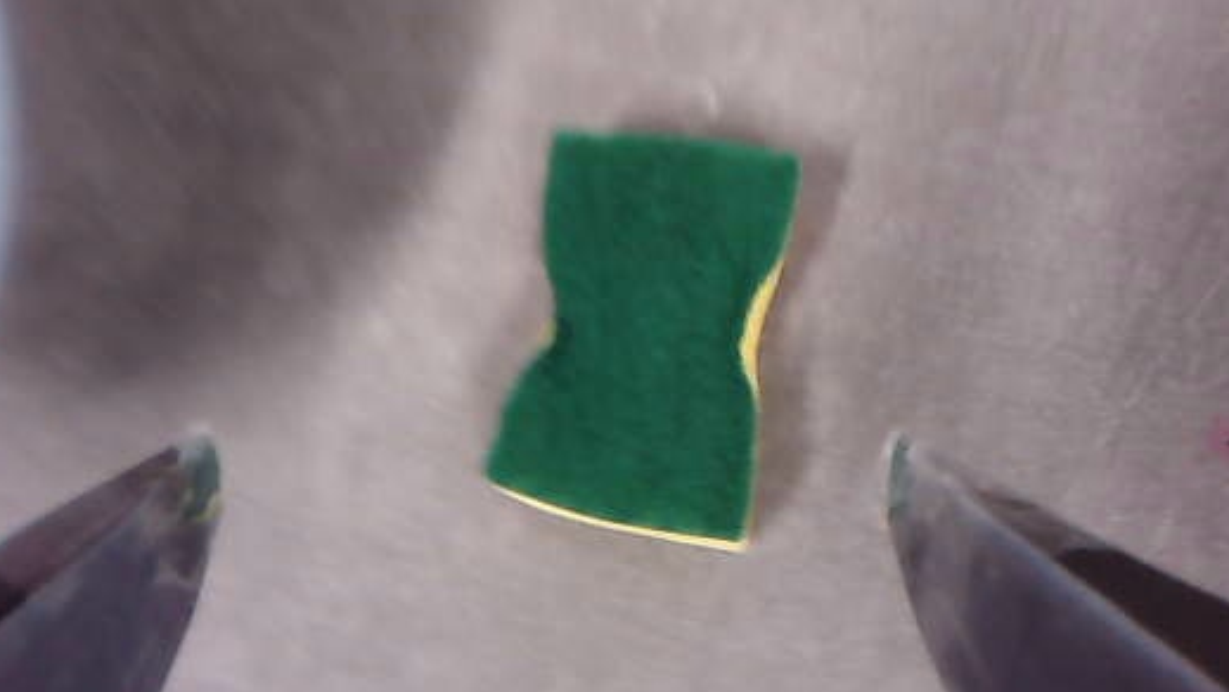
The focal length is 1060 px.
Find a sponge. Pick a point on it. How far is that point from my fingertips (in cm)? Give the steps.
Where the fingertips would meet: at (555, 463), depth: about 13.4 cm
Sponge: at (628, 425), depth: about 26.1 cm
Forward = object depth - fingertip depth = 26.1 - 13.4 = 12.7 cm
Right of the fingertips: about 1.8 cm
Down from the fingertips: about 1.5 cm
Straight-line distance = sqrt(forward^2 + right^2 + down^2) = sqrt(12.7^2 + 1.8^2 + 1.5^2) = 12.9 cm
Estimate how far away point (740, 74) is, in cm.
31.4
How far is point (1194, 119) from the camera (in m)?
0.279
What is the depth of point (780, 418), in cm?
28.5
